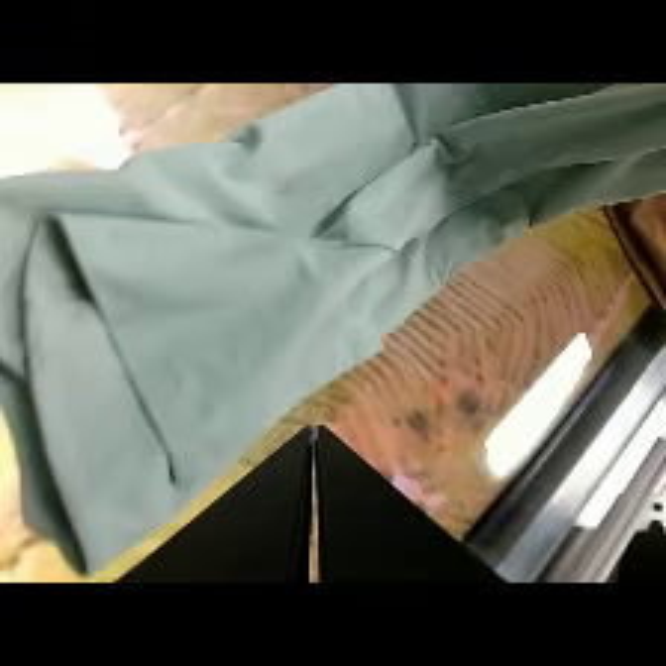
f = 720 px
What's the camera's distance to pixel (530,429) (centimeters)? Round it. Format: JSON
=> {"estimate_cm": 64}
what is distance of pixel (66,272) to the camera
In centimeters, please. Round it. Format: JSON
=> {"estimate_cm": 36}
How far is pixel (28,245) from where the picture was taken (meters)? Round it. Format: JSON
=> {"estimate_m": 0.35}
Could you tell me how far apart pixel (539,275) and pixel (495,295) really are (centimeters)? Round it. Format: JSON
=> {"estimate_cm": 7}
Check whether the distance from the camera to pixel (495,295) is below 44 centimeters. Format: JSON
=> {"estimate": false}
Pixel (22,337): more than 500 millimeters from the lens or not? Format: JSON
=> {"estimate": false}
